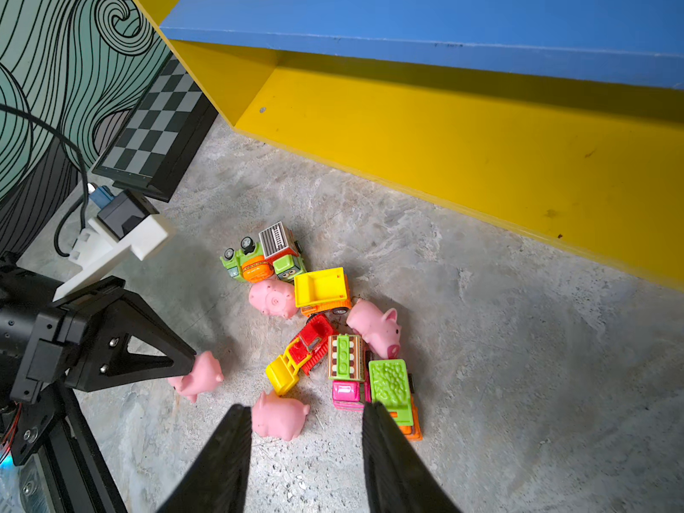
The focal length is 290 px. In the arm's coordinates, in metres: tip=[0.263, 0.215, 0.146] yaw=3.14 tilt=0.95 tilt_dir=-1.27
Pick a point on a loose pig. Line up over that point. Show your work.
Loose pig: pixel (278, 417)
Going straight down, the gripper lands at: (375, 404)
Error right in the image ~ -0.068 m
Error up in the image ~ -0.009 m
Image right, in the arm's axes = (cos(yaw), sin(yaw)) = (cos(3.14), sin(3.14)) = (-1.000, 0.002)
Image up, in the arm's axes = (-sin(yaw), cos(yaw)) = (-0.002, -1.000)
Move = error right * image right + error up * image up = -0.068 * (-1.000, 0.002) + (-0.009) * (-0.002, -1.000) = (0.068, 0.009) m
Goal = tip + move = (0.263, 0.215) + (0.068, 0.009) = (0.331, 0.224) m
Distance to move = sqrt(0.068**2 + 0.009**2) = 0.069 m
Lined up already (within 0.02 m)? 0.069 >= 0.02, so no
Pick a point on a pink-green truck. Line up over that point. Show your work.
Pink-green truck: pixel (347, 368)
Going straight down, the gripper lands at: (375, 404)
Error right in the image ~ -0.012 m
Error up in the image ~ 0.022 m
Image right, in the arm's axes = (cos(yaw), sin(yaw)) = (cos(3.14), sin(3.14)) = (-1.000, 0.002)
Image up, in the arm's axes = (-sin(yaw), cos(yaw)) = (-0.002, -1.000)
Move = error right * image right + error up * image up = -0.012 * (-1.000, 0.002) + 0.022 * (-0.002, -1.000) = (0.012, -0.022) m
Goal = tip + move = (0.263, 0.215) + (0.012, -0.022) = (0.275, 0.193) m
Distance to move = sqrt(0.012**2 + (-0.022)**2) = 0.025 m
Lined up already (within 0.02 m)? 0.025 >= 0.02, so no
